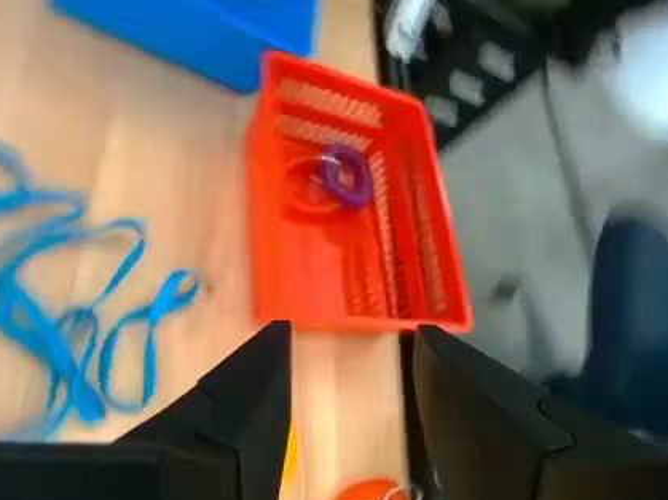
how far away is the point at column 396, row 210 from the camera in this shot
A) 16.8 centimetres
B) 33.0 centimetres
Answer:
B) 33.0 centimetres
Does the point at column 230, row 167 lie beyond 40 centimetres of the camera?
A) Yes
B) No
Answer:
B) No
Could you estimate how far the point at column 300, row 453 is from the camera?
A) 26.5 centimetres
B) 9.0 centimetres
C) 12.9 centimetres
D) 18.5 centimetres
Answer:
A) 26.5 centimetres
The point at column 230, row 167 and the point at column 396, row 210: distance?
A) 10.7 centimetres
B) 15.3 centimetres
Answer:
A) 10.7 centimetres
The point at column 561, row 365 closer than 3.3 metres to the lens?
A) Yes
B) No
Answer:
A) Yes
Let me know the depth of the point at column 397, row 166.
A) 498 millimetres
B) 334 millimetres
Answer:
B) 334 millimetres
